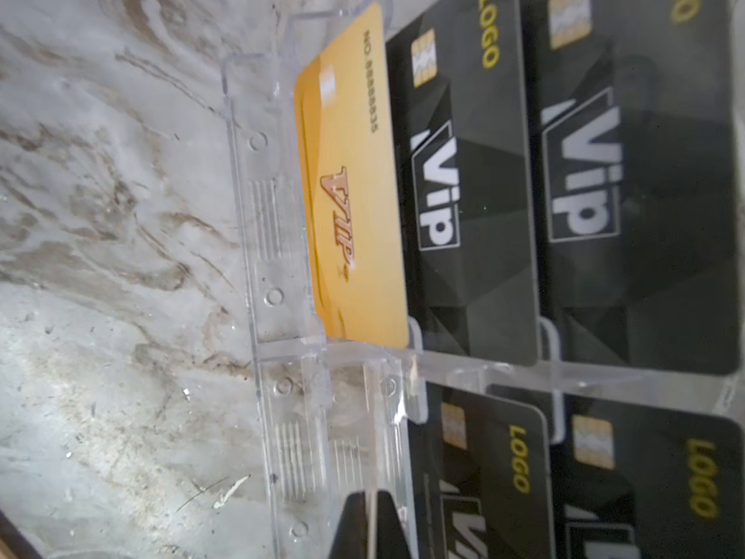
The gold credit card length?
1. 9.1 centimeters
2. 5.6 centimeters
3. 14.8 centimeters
1
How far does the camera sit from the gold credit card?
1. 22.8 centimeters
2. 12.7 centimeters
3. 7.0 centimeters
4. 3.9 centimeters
2
